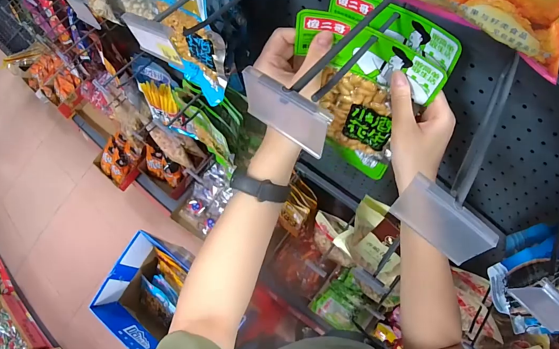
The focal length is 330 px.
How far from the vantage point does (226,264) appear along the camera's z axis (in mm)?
296

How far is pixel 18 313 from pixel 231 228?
58.78 inches

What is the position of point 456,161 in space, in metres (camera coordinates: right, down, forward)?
(0.260, -0.023, 0.428)

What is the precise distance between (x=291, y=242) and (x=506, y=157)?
2.816 feet

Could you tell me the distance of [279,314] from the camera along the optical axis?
1146 millimetres

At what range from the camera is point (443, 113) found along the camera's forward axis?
26.5cm

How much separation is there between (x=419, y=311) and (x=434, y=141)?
7.13 inches

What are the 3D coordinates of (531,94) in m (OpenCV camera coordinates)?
(0.267, -0.089, 0.261)

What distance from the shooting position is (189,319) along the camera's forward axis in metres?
0.29

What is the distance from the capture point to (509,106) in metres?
0.29

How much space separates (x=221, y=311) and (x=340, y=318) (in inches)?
34.52

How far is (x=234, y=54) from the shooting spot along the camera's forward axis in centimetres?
42.7

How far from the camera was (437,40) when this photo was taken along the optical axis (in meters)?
0.26

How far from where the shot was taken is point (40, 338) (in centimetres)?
102.3

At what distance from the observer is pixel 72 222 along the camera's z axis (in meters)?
1.40

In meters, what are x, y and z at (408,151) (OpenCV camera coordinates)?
(0.114, -0.021, 0.271)
